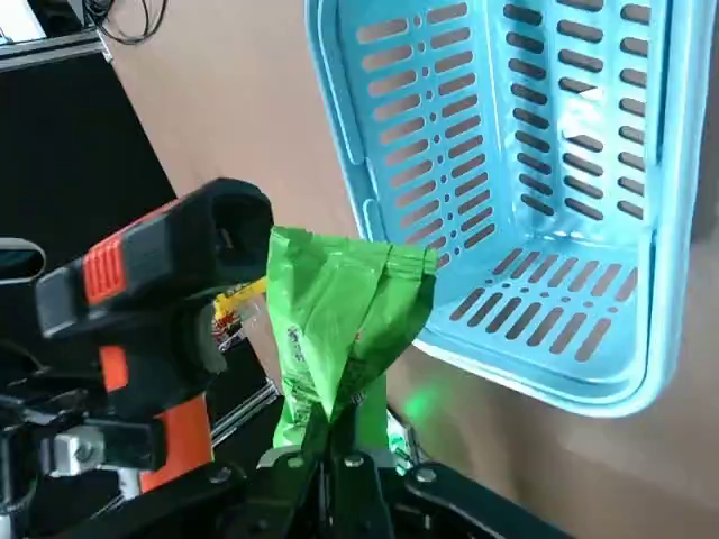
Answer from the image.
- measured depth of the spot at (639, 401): 25.7 centimetres
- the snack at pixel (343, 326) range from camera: 13.5 centimetres
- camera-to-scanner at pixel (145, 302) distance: 19.5 centimetres
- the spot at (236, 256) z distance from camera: 18.9 centimetres
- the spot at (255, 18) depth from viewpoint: 62.4 centimetres
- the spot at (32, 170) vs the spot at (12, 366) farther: The spot at (32, 170)
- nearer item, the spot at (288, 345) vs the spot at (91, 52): The spot at (288, 345)
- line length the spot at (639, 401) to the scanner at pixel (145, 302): 27.7 centimetres
